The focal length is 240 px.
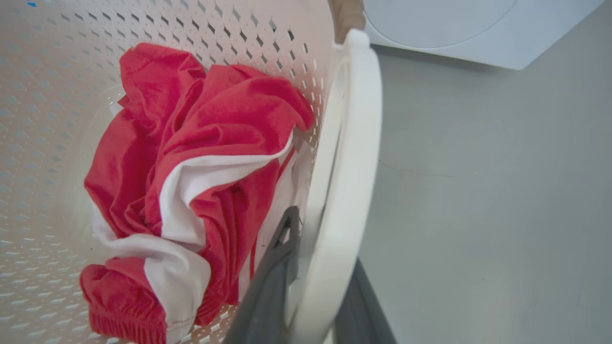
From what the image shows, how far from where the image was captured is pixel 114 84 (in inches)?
8.38

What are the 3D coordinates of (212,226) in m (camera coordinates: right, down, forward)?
(-0.053, 0.032, 0.135)

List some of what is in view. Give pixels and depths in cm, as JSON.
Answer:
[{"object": "white washing machine", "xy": [477, 29], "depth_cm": 16.6}]

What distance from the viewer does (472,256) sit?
211mm

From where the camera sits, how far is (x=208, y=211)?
13.4cm

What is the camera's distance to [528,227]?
0.21 meters

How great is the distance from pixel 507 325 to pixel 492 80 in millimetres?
229

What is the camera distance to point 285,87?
0.479 ft

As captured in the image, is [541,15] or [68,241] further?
[68,241]

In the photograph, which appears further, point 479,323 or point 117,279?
point 479,323

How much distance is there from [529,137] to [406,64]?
139 millimetres

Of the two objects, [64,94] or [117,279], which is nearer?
[117,279]

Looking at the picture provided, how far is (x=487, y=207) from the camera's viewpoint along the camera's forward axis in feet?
0.71

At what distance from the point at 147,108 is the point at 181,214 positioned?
101mm

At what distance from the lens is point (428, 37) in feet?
0.62

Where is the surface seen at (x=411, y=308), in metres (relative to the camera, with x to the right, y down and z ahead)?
(0.095, 0.123, 0.208)

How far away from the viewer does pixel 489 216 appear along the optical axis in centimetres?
21.5

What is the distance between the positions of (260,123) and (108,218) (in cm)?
11.6
